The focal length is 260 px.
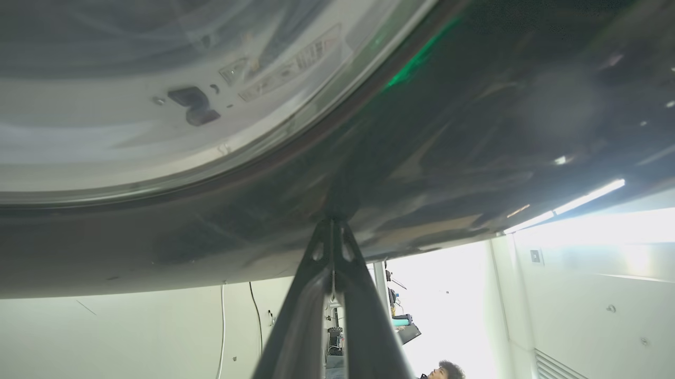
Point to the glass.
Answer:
(132, 132)

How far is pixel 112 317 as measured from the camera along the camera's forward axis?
56.6 centimetres

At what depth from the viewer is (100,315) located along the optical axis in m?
0.537

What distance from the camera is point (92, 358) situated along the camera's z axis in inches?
19.52
